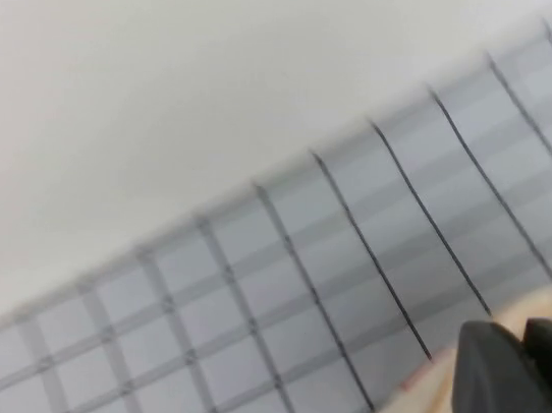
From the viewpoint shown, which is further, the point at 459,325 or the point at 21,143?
the point at 459,325

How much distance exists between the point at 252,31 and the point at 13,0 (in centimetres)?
12.8

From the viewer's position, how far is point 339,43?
394 mm

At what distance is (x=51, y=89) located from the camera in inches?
12.98

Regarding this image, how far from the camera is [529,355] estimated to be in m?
0.10

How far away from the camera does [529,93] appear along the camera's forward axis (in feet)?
1.47

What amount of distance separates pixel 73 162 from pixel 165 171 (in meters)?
0.06

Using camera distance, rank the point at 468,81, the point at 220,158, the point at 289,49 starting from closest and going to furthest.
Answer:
1. the point at 289,49
2. the point at 220,158
3. the point at 468,81

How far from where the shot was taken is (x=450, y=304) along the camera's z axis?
39.6 centimetres

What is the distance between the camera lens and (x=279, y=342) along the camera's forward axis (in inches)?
15.80

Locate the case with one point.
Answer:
(421, 398)

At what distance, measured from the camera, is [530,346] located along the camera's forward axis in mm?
100

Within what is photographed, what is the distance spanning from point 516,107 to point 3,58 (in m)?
0.34

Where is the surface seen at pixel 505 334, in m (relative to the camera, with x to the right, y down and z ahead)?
(0.039, 0.022, 0.105)

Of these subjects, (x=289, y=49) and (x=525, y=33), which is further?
(x=525, y=33)

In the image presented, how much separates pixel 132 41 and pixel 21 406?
0.25 metres

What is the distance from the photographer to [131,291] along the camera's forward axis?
42.5 centimetres

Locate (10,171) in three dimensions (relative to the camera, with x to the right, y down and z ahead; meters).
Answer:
(-0.153, -0.020, 0.359)
